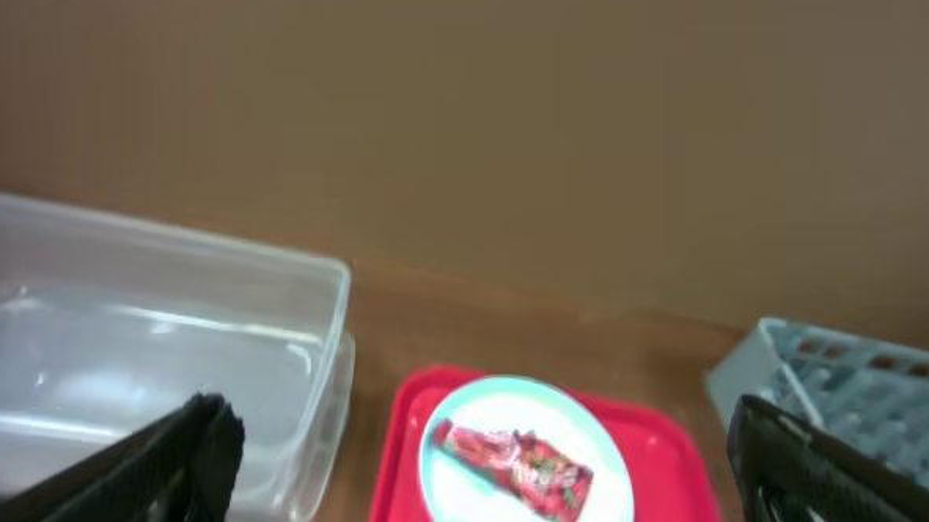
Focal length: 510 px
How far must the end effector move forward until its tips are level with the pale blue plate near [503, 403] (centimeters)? ~29.4 cm
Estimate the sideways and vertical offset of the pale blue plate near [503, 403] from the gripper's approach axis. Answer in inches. right: 0.7 in and down: 10.9 in
